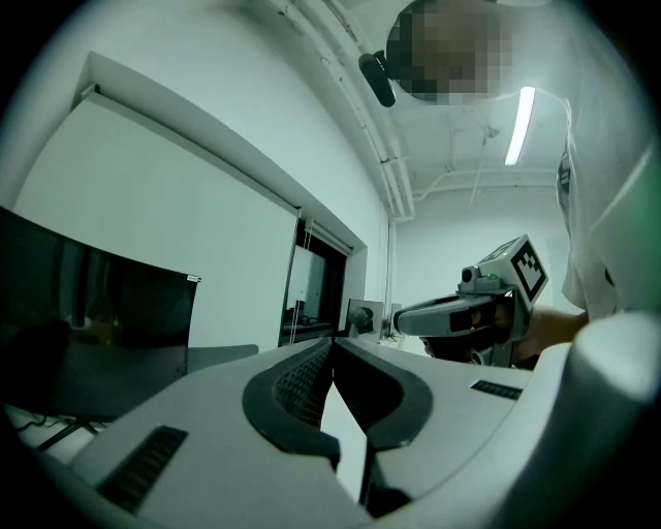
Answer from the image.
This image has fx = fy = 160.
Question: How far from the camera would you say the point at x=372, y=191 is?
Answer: ~201.8 cm

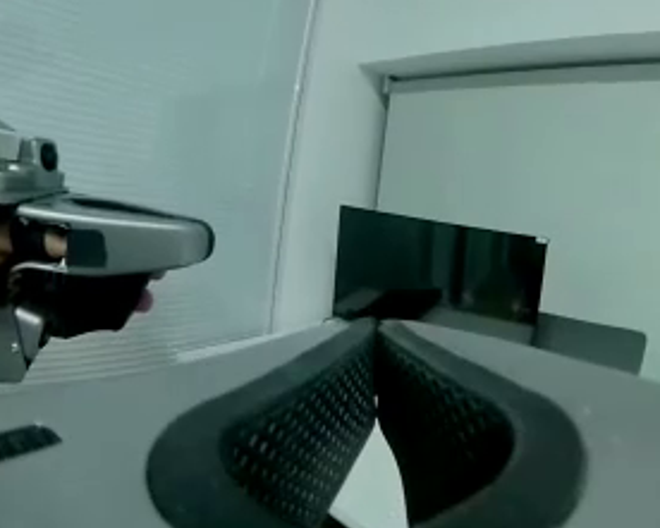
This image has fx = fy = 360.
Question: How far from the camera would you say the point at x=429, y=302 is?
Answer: ~106.1 cm

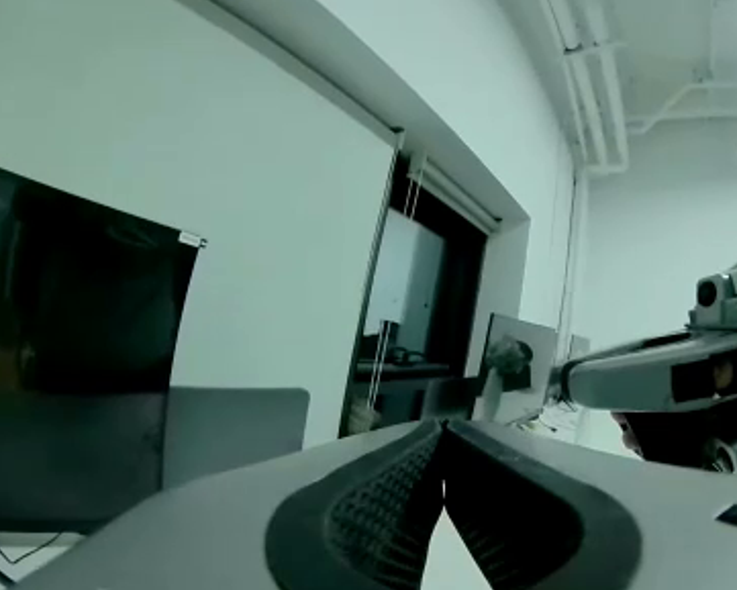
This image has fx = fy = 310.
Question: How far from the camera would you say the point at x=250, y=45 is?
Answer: ~61.6 cm

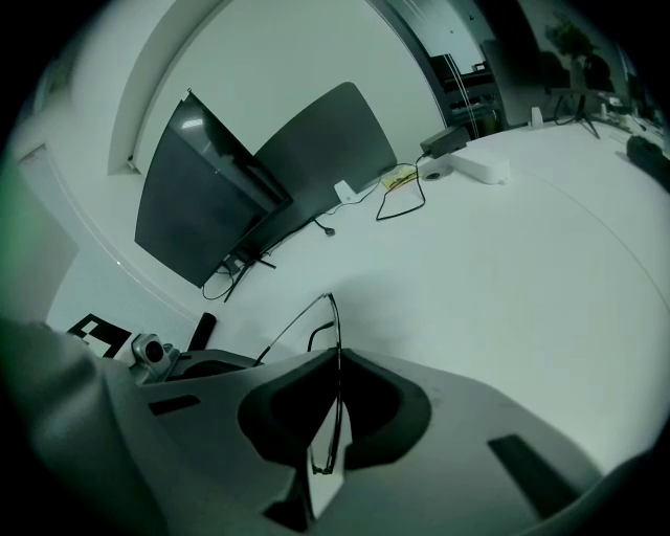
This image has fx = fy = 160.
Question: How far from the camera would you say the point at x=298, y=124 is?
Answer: ~29.1 cm

